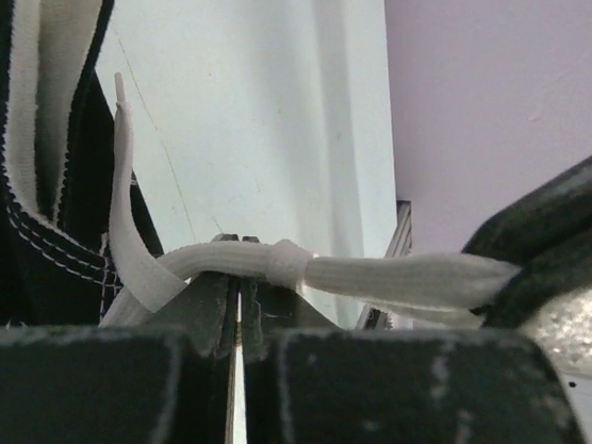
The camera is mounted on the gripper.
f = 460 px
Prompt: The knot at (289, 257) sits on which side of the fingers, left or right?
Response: Right.

